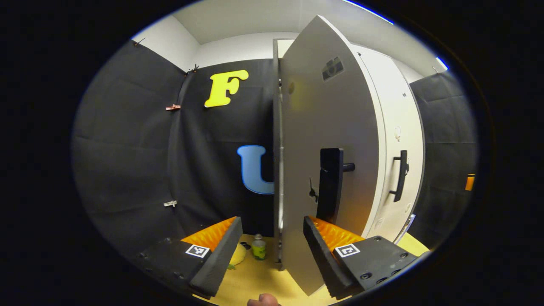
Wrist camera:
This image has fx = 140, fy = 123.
The spot at pixel (x=216, y=157) appears at a camera distance of 77.6 cm.
Along the camera's viewing axis, the spot at pixel (x=201, y=67) is 79.9 cm out.
The camera is separated from the spot at pixel (x=186, y=177) by 74.8 cm.
